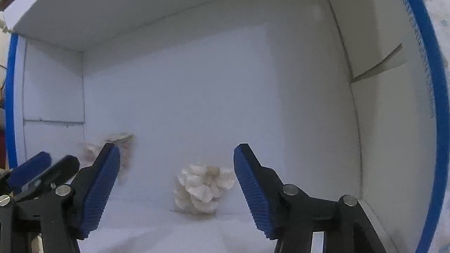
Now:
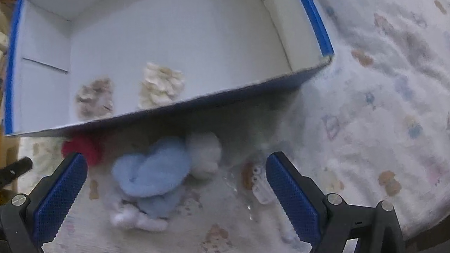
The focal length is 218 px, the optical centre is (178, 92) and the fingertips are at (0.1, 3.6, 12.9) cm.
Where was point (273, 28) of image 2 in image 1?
[356, 124]
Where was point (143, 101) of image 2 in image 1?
[181, 199]
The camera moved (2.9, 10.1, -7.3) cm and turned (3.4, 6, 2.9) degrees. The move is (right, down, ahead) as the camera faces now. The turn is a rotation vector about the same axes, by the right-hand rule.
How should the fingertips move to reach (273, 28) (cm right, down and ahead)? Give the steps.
Same point in image 1: (356, 124)
Lens distortion: too large to triangulate
Estimated depth: about 22.2 cm
Right of the camera: about 10.8 cm
Down from the camera: about -7.3 cm
Offset = (right, down, depth) - fingertips = (10.8, -7.3, 22.2) - (0.1, 3.6, 12.9) = (10.7, -10.9, 9.3) cm
If I closed now, would that point be between the fingertips? no
